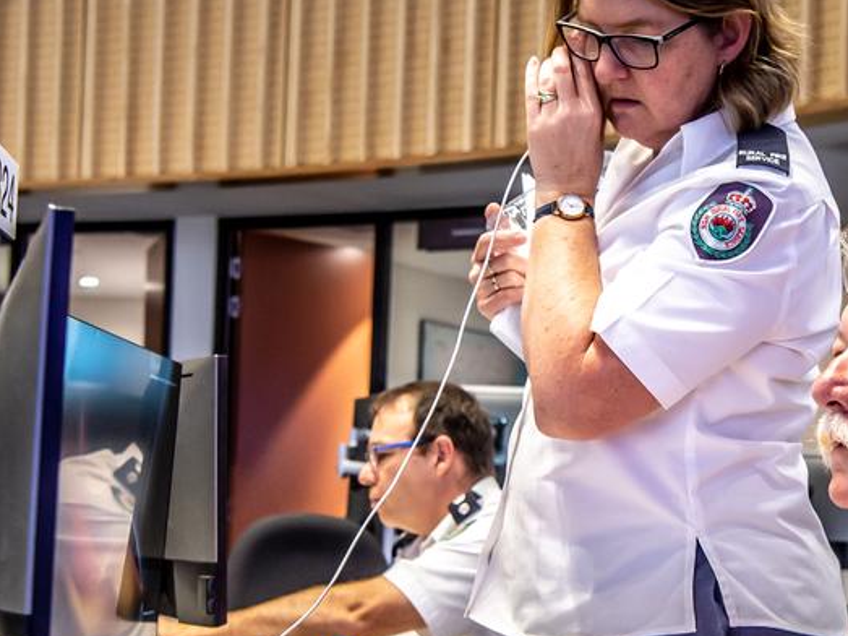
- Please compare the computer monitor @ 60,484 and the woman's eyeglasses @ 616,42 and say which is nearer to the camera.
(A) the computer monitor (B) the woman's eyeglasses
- A
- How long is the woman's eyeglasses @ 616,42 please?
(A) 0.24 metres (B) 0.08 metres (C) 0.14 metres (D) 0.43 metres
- C
